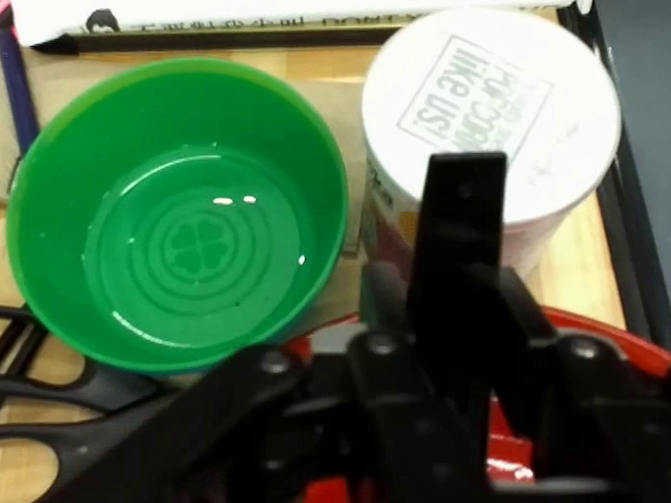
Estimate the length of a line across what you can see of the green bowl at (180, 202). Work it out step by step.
Physical span: about 12.1 cm
Edges: (16, 281), (337, 149)
Span in the image = sqrt((337 - 16)^2 + (281 - 149)^2) = 347 px
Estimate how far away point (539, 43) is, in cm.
23.2
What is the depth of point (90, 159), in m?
0.281
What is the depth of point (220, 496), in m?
0.099
